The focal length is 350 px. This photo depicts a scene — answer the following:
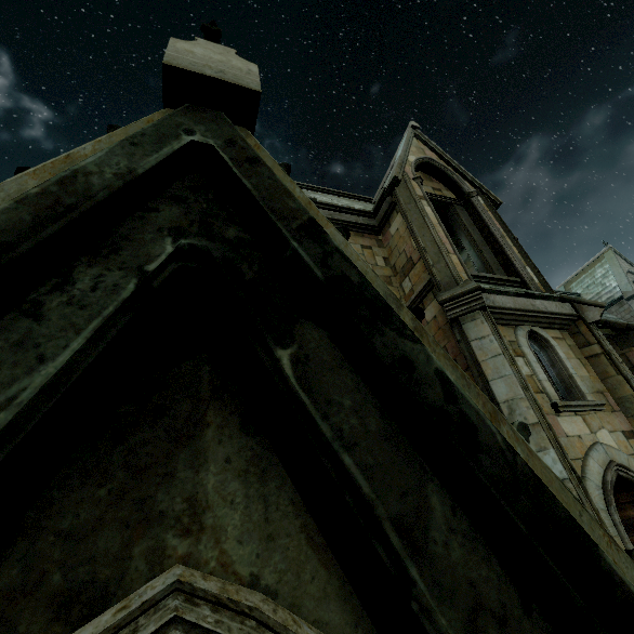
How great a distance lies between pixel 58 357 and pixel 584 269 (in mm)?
38848

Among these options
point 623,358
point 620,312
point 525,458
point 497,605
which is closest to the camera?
point 497,605

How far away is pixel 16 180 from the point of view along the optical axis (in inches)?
45.1

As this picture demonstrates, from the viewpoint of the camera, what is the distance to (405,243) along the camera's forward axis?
10.8 m

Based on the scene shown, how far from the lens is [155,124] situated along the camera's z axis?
4.93 feet

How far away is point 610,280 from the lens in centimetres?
2720

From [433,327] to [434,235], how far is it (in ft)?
8.39

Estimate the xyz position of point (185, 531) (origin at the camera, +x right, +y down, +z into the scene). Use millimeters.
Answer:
(-406, 665, 1090)

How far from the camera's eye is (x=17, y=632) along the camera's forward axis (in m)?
0.87

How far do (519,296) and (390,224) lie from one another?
15.9 ft

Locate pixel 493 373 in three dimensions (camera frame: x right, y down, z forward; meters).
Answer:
(3.53, 1.12, 6.80)

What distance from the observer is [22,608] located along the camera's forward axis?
2.95ft

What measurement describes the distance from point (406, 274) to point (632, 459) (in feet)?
22.0

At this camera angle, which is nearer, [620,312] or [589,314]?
[589,314]

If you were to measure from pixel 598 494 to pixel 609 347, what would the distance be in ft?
13.5

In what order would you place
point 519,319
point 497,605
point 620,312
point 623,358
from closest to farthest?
point 497,605 < point 519,319 < point 623,358 < point 620,312

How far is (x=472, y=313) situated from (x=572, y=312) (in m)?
3.73

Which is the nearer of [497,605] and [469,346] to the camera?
[497,605]

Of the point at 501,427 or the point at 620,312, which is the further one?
the point at 620,312

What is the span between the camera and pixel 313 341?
123cm

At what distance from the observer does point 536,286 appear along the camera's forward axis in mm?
9698

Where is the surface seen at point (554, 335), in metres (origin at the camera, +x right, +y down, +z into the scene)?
(6.10, 0.48, 8.72)

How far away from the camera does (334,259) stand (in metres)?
1.33
